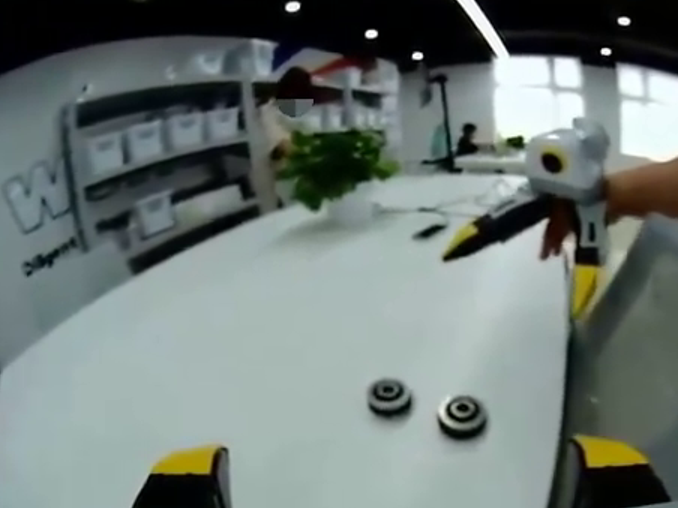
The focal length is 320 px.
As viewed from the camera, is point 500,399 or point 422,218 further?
point 422,218

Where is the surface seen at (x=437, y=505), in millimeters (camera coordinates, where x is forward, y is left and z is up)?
(169, -65, -181)

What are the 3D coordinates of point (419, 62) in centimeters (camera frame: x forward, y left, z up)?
(429.9, -110.4, 310.1)

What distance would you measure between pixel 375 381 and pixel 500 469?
0.164m

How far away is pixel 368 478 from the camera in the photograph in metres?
0.207

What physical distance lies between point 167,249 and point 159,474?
8.697ft

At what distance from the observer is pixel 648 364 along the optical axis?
153 millimetres

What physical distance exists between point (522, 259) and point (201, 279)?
0.746m

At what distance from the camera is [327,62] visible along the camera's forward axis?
3.641m

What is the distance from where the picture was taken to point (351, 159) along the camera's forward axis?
2.806 ft

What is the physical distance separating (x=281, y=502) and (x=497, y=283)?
443 mm

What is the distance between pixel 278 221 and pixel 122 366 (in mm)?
901

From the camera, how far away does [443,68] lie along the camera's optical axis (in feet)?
14.120

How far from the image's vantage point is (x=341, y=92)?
3.435 metres

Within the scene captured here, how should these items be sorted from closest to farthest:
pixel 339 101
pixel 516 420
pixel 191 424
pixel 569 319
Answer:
pixel 516 420
pixel 191 424
pixel 569 319
pixel 339 101

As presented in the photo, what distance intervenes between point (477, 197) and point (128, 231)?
87.98 inches

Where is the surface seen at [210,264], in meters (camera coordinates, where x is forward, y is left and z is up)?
(0.878, 0.375, -0.020)

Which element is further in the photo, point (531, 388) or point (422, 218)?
point (422, 218)

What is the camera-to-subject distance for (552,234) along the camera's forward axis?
11.69 inches

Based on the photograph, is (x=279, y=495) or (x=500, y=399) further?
(x=500, y=399)

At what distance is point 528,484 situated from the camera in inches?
6.31

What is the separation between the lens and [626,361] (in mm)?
190

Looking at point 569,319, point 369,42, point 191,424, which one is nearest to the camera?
point 191,424
